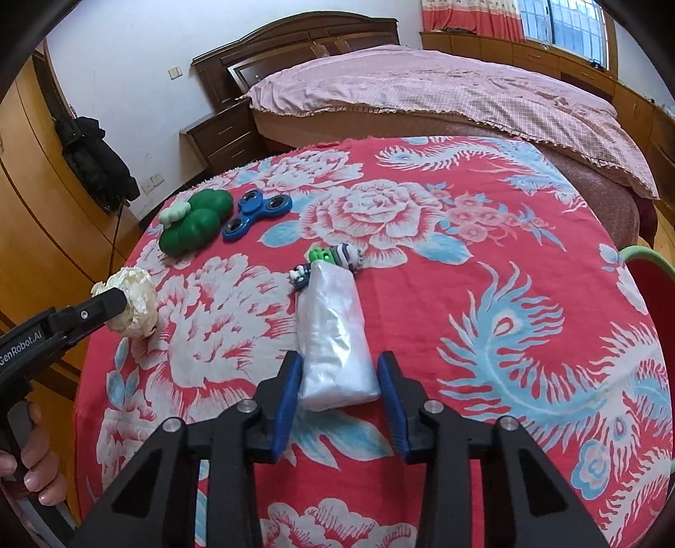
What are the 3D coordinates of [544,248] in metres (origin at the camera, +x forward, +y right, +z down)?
(0.143, 0.150, -0.033)

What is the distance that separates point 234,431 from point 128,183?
159.3 centimetres

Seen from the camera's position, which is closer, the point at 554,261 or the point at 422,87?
the point at 554,261

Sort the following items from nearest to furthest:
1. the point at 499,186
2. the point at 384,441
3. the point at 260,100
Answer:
the point at 384,441
the point at 499,186
the point at 260,100

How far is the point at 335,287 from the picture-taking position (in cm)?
13.1

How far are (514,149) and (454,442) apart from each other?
0.328 m

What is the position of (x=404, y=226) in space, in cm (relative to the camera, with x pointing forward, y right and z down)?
(18.3, 4.9, -5.0)

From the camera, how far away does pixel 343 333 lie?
4.57 inches

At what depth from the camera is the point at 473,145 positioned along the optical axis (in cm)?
24.1

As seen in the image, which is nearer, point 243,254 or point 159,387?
point 159,387

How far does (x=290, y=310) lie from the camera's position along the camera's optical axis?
0.163m

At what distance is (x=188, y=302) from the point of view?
0.192 meters

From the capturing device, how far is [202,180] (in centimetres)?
164.1

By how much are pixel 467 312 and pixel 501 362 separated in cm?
3.5

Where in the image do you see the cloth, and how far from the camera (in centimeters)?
[464,295], 14.0 centimeters

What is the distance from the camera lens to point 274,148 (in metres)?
1.415

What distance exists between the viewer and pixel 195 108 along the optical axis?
4.135ft

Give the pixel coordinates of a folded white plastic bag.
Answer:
(336, 333)

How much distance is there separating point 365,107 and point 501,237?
0.814 meters
